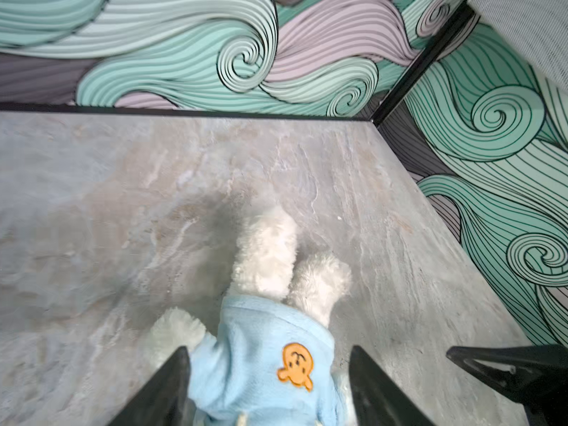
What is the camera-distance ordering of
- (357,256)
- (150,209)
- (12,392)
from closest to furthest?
(12,392), (150,209), (357,256)

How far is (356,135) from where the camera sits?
2.165 feet

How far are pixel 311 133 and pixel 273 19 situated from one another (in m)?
0.223

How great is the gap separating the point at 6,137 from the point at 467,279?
2.691ft

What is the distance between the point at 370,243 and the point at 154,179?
0.389 m

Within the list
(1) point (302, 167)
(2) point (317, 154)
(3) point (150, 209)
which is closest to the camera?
(3) point (150, 209)

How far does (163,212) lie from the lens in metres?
0.323

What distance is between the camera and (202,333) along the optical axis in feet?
0.632

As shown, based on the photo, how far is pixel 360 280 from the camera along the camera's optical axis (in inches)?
16.17

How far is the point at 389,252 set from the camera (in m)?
0.477

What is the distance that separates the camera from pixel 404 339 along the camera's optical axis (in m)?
0.387

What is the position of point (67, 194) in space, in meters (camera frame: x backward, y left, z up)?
(-0.283, 0.270, 0.022)

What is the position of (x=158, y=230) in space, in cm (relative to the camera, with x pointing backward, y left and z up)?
(-30.8, 16.7, -2.3)

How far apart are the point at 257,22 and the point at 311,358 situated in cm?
47.8

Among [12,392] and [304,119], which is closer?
[12,392]

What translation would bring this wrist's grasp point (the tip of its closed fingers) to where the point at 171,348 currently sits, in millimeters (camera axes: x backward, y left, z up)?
(-88, 82, -46)

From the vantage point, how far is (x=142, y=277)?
0.894ft

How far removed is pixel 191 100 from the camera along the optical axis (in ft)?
1.510

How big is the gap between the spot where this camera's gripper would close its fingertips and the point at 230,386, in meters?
0.118

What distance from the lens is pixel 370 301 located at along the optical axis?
1.301 feet

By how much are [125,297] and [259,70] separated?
17.46 inches

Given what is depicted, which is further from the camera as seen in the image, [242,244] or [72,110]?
[72,110]

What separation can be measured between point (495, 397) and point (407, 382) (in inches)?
7.26

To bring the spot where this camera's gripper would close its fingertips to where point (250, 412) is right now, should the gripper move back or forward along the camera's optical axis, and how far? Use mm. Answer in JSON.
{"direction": "forward", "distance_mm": 82}

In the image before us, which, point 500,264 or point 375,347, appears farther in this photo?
point 500,264

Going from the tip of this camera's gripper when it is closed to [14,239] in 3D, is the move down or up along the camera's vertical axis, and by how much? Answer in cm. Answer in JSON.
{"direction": "up", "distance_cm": 2.7}

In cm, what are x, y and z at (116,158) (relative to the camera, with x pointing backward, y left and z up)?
(-33.5, 24.3, 7.3)
